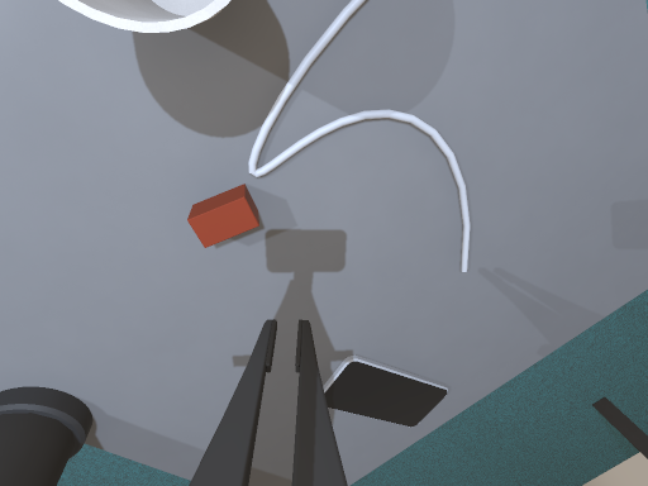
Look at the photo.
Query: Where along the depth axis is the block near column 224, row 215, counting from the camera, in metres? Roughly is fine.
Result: 0.22 metres
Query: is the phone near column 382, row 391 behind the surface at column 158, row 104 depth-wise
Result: yes
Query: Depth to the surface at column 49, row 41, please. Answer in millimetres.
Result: 184 millimetres
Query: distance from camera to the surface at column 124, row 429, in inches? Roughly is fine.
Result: 13 inches
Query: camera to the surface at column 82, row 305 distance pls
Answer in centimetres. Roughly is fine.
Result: 26 centimetres
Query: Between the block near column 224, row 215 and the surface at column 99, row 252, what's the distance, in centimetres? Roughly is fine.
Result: 11 centimetres
